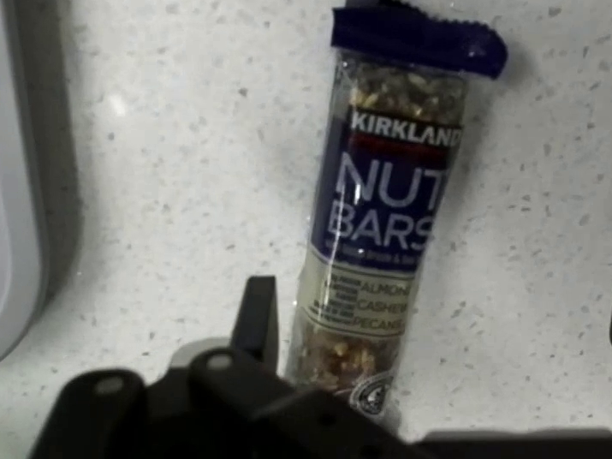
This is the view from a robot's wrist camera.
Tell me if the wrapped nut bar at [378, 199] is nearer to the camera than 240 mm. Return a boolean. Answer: true
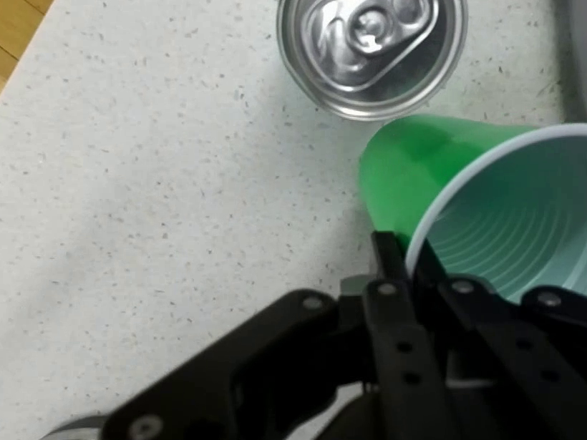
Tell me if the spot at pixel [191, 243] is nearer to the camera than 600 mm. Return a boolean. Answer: true
